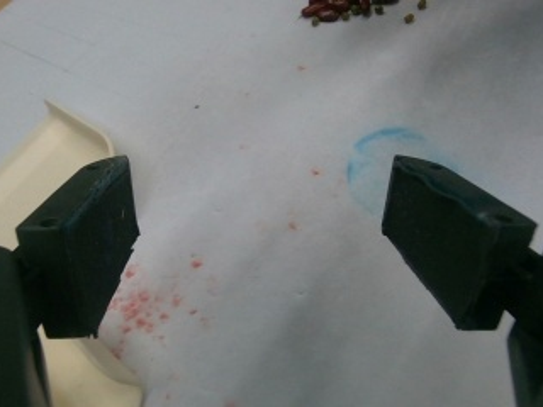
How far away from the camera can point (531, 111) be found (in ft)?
0.561

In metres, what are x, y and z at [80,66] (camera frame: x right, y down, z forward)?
(-0.139, -0.099, 0.256)

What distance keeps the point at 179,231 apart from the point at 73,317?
0.096 meters

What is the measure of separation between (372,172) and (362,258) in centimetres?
4.2

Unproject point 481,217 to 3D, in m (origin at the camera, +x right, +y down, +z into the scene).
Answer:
(0.041, 0.003, 0.075)

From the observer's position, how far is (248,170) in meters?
0.183

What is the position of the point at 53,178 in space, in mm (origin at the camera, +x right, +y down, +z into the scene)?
(-127, -14, 203)

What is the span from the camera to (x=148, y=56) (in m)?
0.246

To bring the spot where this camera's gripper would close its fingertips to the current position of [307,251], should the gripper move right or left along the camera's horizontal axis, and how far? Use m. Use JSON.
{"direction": "right", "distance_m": 0.019}

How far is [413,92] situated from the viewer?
0.617ft

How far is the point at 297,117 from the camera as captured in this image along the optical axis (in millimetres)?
194

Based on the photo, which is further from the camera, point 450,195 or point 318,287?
point 318,287

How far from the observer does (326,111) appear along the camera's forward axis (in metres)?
0.193

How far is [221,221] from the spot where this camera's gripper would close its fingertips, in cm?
6.8

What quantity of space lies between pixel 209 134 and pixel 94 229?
0.124 meters

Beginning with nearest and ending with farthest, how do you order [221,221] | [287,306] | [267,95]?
[287,306]
[221,221]
[267,95]

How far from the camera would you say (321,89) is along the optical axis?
0.659 ft

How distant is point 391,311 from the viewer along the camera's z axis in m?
0.140

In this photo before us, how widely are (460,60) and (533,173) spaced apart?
71mm

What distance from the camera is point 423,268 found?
9.2 cm

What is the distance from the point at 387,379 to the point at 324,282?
0.040m

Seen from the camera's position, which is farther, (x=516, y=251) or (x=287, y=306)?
(x=287, y=306)

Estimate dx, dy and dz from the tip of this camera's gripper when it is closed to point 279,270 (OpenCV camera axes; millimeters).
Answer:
(7, 33, 47)

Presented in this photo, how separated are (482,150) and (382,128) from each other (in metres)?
0.043

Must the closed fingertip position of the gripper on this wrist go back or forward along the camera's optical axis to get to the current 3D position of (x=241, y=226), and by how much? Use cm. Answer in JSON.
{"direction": "forward", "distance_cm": 6.0}

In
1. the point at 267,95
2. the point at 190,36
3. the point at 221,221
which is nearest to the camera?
the point at 221,221

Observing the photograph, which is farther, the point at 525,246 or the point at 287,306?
the point at 287,306
